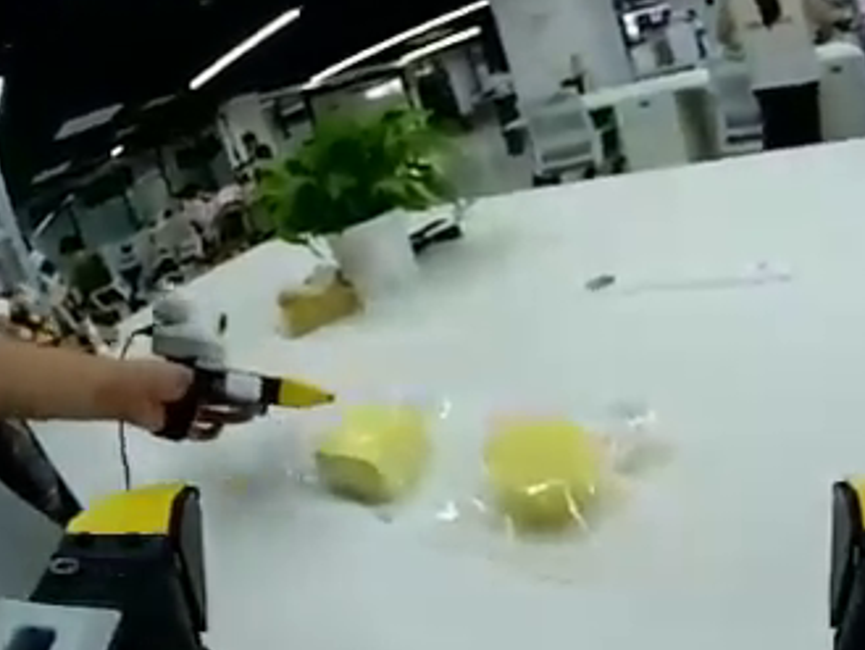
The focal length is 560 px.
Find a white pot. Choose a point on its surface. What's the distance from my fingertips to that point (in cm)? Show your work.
Where the fingertips would meet: pixel (560, 474), depth ≈ 12.8 cm
White pot: pixel (372, 251), depth ≈ 92.9 cm
Ahead = object depth − fingertip depth = 92.9 − 12.8 = 80.1 cm
Right of the fingertips ≈ -25.3 cm
Down from the fingertips ≈ -4.9 cm
Straight-line distance = √(ahead² + right² + down²) = √(80.1² + (-25.3)² + (-4.9)²) = 84.1 cm
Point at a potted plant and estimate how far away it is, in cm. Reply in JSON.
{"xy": [343, 193], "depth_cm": 88.0}
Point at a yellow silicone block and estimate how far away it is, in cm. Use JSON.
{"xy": [372, 456], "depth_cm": 41.1}
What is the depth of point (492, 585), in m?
0.302
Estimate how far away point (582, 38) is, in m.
5.253
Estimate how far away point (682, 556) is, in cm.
28.0
